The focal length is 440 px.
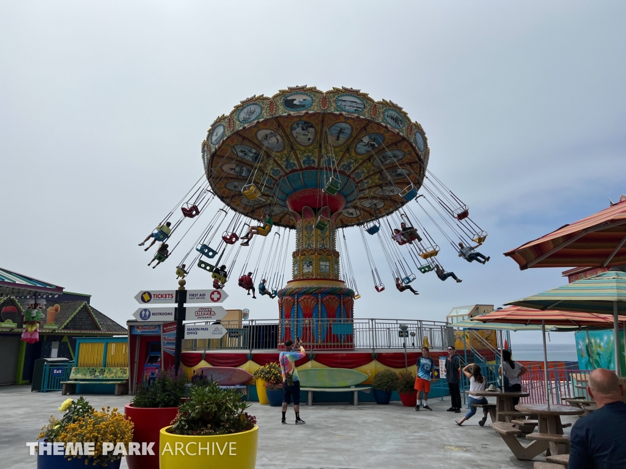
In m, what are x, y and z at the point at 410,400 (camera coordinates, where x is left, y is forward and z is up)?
(-2.94, 13.22, -5.03)

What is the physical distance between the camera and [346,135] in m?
19.1

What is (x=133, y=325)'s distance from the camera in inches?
645

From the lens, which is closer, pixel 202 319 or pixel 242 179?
pixel 202 319

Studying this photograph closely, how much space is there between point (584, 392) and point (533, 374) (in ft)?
6.24

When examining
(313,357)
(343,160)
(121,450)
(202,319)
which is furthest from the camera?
(343,160)

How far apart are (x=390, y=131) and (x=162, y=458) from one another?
16.1m

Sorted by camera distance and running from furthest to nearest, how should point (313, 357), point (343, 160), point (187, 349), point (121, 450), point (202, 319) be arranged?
1. point (343, 160)
2. point (187, 349)
3. point (313, 357)
4. point (202, 319)
5. point (121, 450)

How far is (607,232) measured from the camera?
532 centimetres

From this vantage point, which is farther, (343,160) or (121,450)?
(343,160)

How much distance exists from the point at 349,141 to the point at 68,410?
16.1 meters

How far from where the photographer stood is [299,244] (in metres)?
21.4

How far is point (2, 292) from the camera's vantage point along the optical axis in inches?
618

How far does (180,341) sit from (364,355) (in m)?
7.84

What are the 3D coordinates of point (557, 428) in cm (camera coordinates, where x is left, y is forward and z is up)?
(-356, 637, -282)

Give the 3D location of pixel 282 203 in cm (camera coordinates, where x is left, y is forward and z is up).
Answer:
(161, 2328, 164)

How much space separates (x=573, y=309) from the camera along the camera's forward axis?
7660 mm

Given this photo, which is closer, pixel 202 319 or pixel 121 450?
pixel 121 450

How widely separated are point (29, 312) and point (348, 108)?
15.3 meters

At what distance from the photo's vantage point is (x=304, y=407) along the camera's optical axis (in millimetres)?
13117

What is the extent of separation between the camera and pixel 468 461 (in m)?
6.66

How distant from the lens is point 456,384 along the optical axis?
12.1 meters

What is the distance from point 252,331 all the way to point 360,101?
33.2ft
